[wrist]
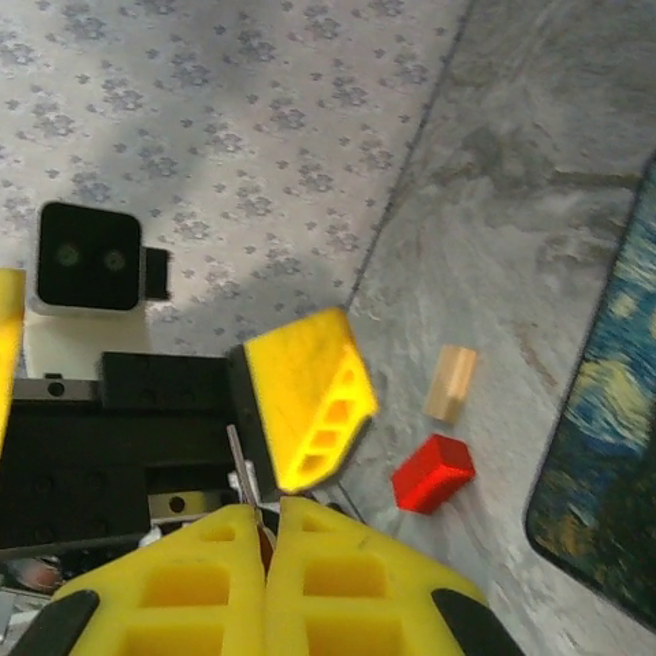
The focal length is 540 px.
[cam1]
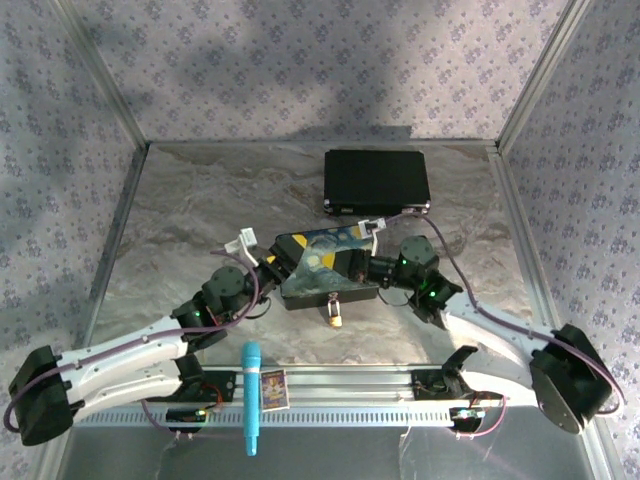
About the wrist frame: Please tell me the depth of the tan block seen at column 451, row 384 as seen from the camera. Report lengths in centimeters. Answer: 41.6
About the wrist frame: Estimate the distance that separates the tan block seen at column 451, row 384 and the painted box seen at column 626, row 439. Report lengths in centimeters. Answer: 22.6
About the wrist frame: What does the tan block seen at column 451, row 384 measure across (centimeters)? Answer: 3.0
